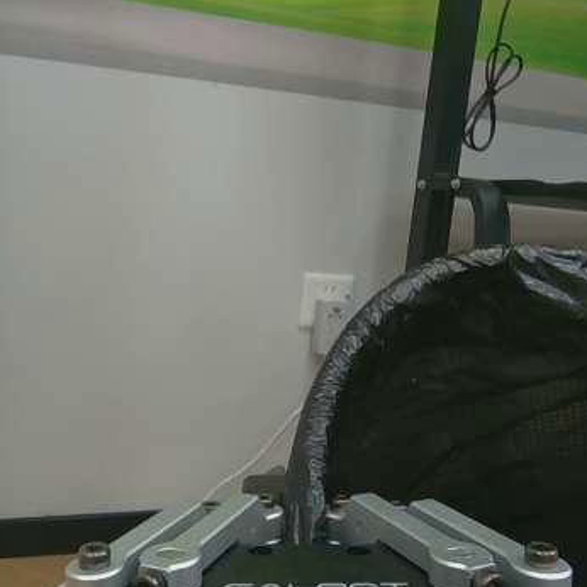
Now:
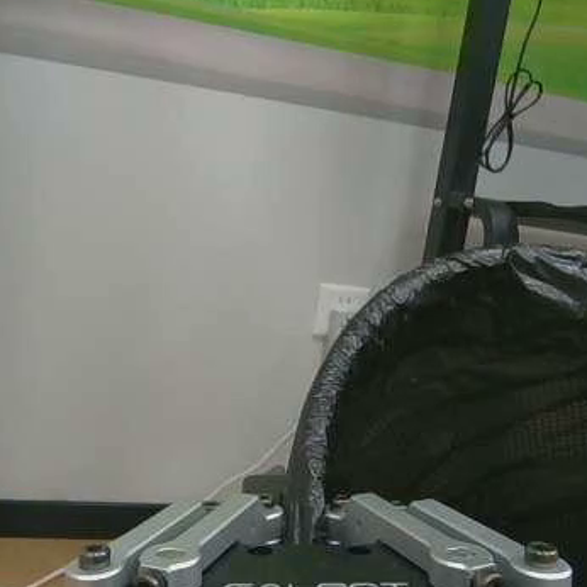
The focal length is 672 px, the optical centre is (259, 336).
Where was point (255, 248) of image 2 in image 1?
[236, 241]
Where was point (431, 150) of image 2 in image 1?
[411, 130]
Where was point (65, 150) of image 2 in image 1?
[31, 149]
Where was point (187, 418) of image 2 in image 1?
[176, 420]
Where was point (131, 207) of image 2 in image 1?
[105, 206]
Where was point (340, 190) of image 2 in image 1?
[319, 177]
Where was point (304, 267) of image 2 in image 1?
[287, 258]
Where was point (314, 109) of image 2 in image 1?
[289, 94]
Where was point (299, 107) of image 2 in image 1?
[273, 93]
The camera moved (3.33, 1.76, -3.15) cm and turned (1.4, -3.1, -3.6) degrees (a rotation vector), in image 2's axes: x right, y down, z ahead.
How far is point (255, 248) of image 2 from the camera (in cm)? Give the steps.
In image 1: (236, 241)
Lens distortion: small
Corrected for the turn = (236, 241) rotated by (-1.4, 3.1, 3.6) degrees = (278, 258)
Parallax in x = 278 - 255 = 23 px
Pixels from centre = 278 - 259 = 19 px
Depth = (focal length × move right - pixels from centre × move ahead) / parallax = (672 × 3.33 - 19 × (-3.15)) / 23 = (2237.76 - (-59.85)) / 23 = 2297.61 / 23 = 99.9 cm
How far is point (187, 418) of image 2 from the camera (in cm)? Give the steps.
In image 1: (176, 420)
Lens distortion: small
Corrected for the turn = (176, 420) rotated by (-1.4, 3.1, 3.6) degrees = (207, 432)
Parallax in x = 207 - 187 = 20 px
Pixels from centre = 207 - 259 = -52 px
Depth = (focal length × move right - pixels from centre × move ahead) / parallax = (672 × 3.33 - (-52) × (-3.15)) / 20 = (2237.76 - 163.8) / 20 = 2073.96 / 20 = 103.7 cm
